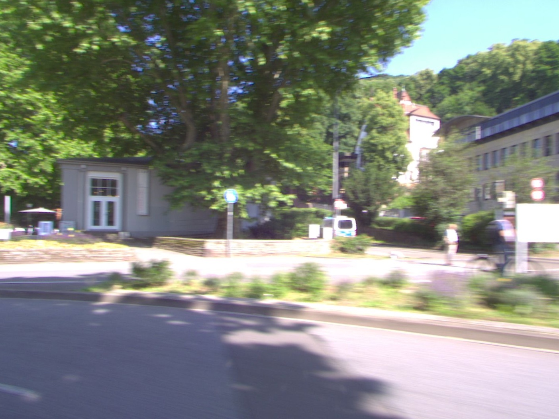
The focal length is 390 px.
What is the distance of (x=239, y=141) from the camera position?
21932 millimetres

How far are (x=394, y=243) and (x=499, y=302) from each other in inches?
1155

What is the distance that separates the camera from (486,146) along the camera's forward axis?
44.0m

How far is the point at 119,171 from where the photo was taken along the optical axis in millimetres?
27339

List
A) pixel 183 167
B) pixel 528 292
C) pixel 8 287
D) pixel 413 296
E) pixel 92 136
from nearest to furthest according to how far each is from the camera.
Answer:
pixel 528 292
pixel 413 296
pixel 8 287
pixel 92 136
pixel 183 167

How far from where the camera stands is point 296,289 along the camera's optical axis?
26.7ft

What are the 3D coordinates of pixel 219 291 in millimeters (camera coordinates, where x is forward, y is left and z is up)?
(7972, 1228, -1617)

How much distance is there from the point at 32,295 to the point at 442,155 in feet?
97.8

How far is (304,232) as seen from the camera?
26207mm

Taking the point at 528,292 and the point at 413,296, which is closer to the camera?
the point at 528,292

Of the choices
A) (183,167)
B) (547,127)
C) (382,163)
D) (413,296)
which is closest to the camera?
(413,296)

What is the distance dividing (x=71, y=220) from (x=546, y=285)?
85.6 ft

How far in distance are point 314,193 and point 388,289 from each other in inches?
2820

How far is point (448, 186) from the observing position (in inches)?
1173

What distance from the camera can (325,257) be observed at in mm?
18701

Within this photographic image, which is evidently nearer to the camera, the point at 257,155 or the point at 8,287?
the point at 8,287

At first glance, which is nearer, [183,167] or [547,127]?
[183,167]

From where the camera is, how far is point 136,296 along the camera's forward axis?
7.50 metres

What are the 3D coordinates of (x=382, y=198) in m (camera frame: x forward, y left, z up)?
(41.18, -10.87, 1.07)

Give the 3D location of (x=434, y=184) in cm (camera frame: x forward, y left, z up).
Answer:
(3034, -1208, 190)

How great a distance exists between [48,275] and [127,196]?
1727cm

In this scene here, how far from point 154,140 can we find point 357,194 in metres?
22.5

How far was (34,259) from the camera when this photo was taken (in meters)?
14.8
